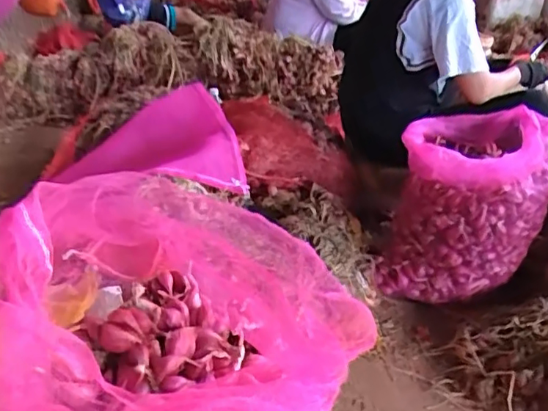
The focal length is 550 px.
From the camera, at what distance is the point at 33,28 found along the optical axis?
7.797ft

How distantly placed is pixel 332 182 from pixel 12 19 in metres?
1.540

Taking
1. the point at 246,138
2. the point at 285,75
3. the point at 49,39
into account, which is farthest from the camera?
the point at 49,39

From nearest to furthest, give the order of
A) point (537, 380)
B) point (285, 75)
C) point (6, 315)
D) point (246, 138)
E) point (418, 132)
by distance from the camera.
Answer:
point (6, 315) → point (537, 380) → point (418, 132) → point (246, 138) → point (285, 75)

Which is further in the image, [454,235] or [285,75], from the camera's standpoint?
[285,75]

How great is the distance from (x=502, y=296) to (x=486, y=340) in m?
0.327

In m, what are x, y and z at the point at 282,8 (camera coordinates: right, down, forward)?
(0.036, -0.806, 2.234)

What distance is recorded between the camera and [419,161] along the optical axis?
4.049ft

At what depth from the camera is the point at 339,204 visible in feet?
4.700

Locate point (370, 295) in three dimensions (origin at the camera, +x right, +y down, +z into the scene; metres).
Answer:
(0.221, 0.205, 1.237)

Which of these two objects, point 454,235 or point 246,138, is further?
point 246,138

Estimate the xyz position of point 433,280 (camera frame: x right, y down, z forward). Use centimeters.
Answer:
(36.4, 17.1, 123.2)

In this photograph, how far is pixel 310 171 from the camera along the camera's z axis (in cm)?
147.3

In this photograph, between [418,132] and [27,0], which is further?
[27,0]

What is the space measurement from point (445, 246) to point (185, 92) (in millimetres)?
784

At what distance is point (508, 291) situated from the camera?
140.6 centimetres

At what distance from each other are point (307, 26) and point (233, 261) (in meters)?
1.474

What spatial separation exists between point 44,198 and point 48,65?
1.540 meters

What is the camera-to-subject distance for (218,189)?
1324 mm

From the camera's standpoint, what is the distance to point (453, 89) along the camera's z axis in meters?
1.467

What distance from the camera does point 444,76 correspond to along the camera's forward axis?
151.5 centimetres

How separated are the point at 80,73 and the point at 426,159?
139.9cm

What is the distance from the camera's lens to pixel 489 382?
1.057m
